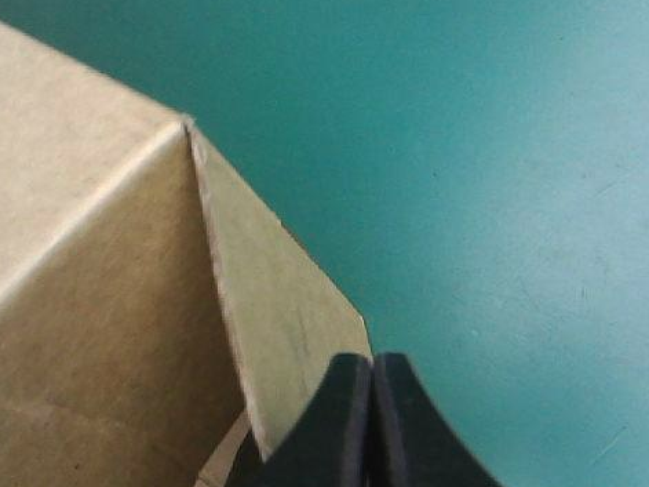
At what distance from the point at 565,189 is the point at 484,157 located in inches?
1.49

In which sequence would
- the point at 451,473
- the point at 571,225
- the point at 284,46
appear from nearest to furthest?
1. the point at 451,473
2. the point at 571,225
3. the point at 284,46

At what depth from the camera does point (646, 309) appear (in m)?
0.27

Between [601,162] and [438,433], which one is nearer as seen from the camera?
[438,433]

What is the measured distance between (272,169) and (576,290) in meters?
0.15

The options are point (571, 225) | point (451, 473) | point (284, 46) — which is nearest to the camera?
point (451, 473)

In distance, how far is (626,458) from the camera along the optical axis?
0.861 ft

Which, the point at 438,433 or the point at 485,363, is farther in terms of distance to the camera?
the point at 485,363

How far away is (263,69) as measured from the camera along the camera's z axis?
34.3 centimetres

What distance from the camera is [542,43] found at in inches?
11.82

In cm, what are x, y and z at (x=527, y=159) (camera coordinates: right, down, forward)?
(8.9, -3.7, 29.3)

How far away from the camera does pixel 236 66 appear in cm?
34.9

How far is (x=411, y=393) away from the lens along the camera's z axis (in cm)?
10.2

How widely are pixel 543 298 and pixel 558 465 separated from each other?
6.6 centimetres

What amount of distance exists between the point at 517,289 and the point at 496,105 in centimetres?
8.3

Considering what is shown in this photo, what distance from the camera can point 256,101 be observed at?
0.34 metres

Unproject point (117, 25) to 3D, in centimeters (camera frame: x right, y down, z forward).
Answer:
(-11.2, -11.9, 37.7)

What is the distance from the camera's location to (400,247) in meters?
0.30

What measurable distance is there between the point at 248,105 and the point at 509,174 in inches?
5.27

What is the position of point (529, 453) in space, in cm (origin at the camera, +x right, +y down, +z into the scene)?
(8.3, 8.4, 27.4)

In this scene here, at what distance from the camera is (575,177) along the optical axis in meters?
0.29

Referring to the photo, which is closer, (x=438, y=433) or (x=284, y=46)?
(x=438, y=433)

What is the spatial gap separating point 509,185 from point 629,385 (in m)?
0.10
